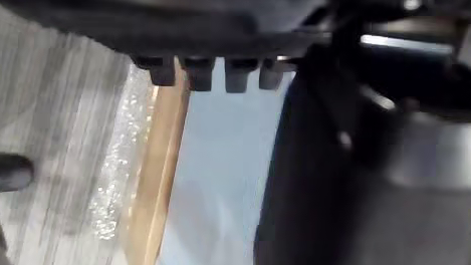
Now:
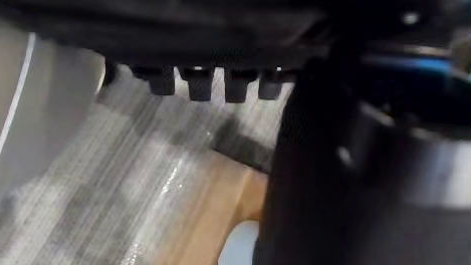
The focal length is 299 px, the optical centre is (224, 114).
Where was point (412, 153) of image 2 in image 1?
on the gripper
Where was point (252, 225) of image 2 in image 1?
hidden
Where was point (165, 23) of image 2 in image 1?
on the gripper
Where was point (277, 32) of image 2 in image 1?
on the gripper
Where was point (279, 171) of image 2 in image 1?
on the gripper
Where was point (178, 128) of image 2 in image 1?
out of view
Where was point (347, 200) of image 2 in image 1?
on the gripper
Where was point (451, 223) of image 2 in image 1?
on the gripper
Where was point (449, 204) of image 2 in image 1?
moved
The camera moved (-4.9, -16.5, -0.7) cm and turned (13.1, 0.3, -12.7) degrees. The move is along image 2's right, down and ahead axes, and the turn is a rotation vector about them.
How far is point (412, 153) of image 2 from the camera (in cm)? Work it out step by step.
Same point in image 1: it moves with the camera, so can't triangulate
Depth ≈ 4.0 cm
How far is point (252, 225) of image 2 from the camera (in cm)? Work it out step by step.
Same point in image 1: hidden, so can't triangulate
Depth ≈ 44.9 cm
